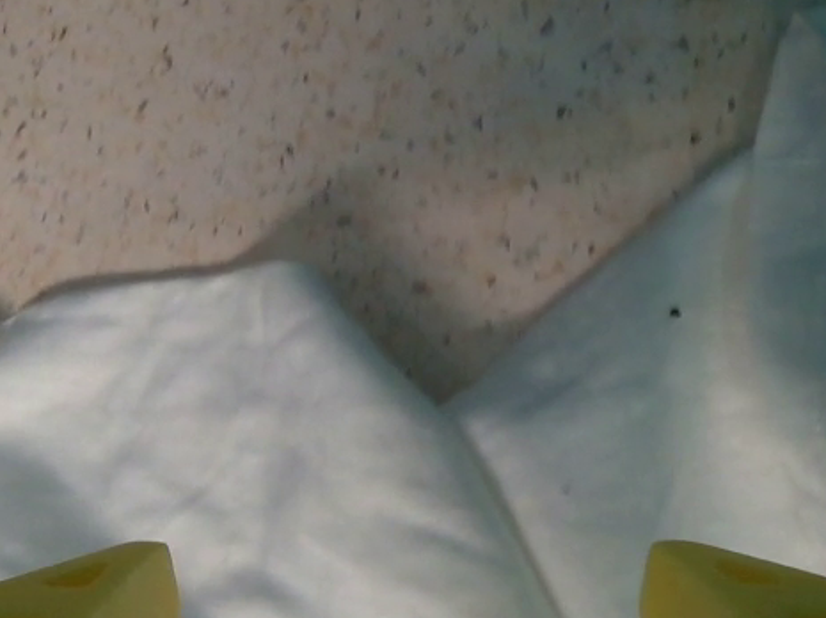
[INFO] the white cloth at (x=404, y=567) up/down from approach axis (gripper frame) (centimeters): down: 4.9
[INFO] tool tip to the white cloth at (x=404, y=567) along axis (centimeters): 4.9
